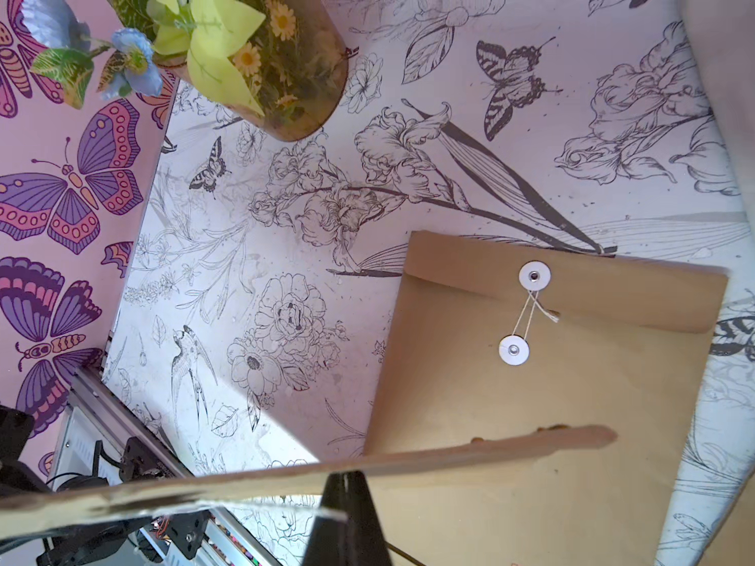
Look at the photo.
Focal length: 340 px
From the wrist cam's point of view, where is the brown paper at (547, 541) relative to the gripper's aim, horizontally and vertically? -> 0.169 meters to the right; 0.212 meters down
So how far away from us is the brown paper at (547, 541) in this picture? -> 0.288 meters
